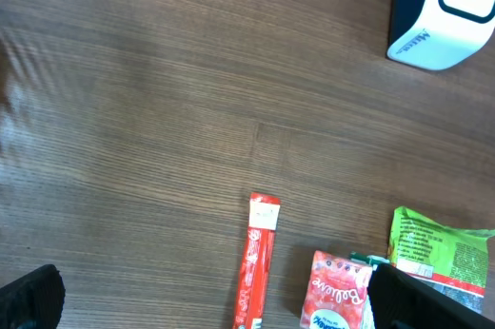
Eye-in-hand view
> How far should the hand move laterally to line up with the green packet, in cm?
Around 22.9 centimeters right.
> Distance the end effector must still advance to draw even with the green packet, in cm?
The green packet is 17.8 centimeters ahead.
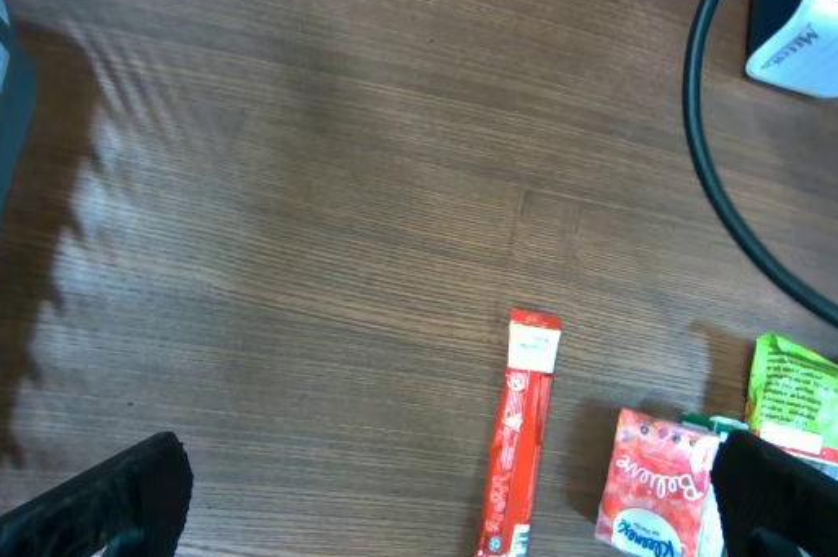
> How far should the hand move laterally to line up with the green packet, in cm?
Around 23.2 centimeters right.
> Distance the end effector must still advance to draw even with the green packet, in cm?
The green packet is 17.9 centimeters ahead.
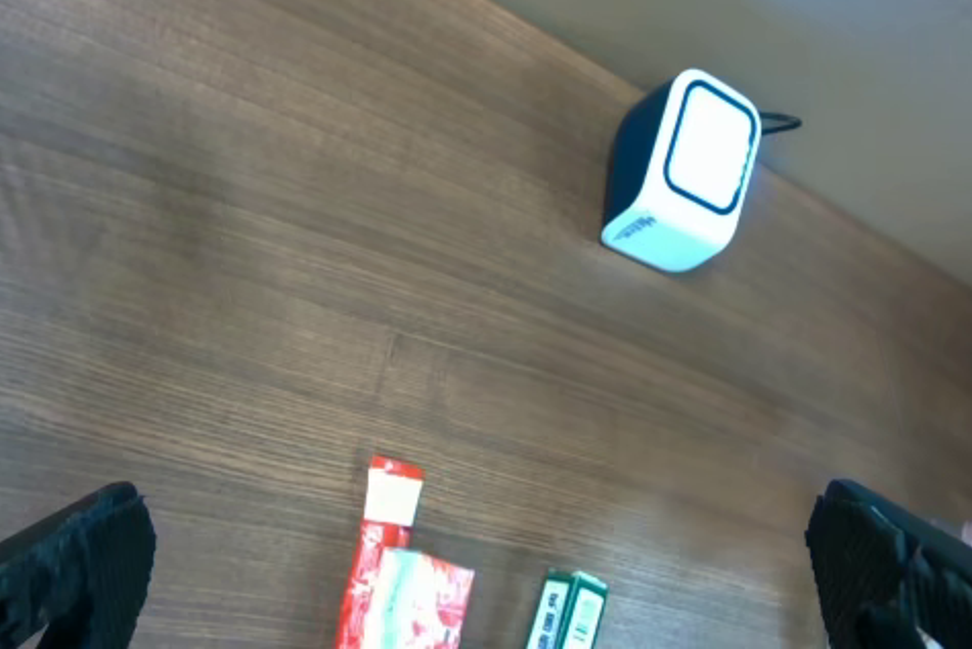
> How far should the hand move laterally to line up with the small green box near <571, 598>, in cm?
Around 4.9 centimeters right.
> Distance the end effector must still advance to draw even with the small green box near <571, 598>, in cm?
The small green box near <571, 598> is 18.3 centimeters ahead.
